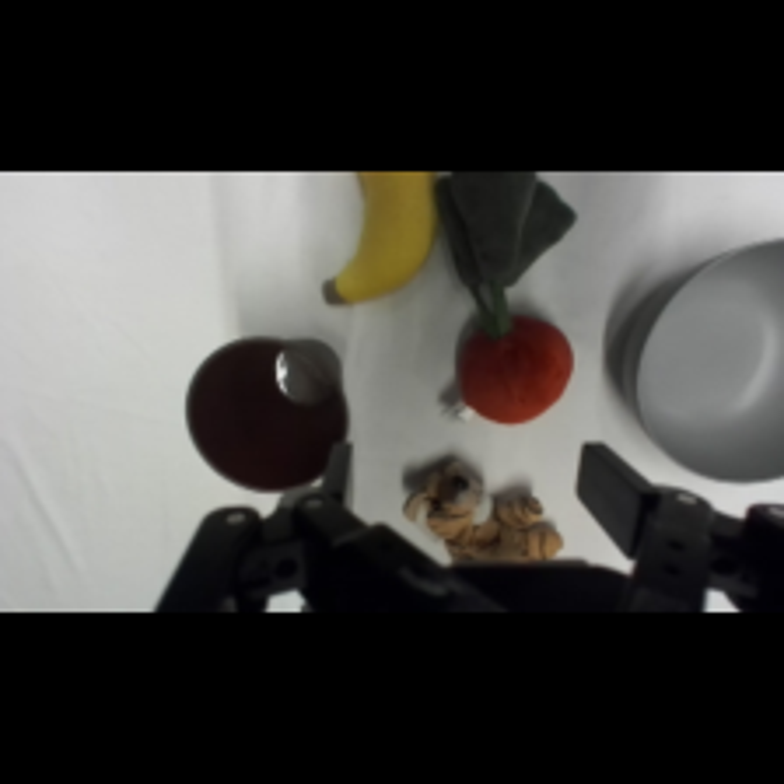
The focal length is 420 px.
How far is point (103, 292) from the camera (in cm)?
34.7
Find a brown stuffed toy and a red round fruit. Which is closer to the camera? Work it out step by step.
Brown stuffed toy: at (474, 526), depth ≈ 35.1 cm
Red round fruit: at (512, 379), depth ≈ 29.5 cm
Compare the depths: 29.5 < 35.1
Answer: red round fruit
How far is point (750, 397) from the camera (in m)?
0.35
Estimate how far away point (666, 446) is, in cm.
32.9
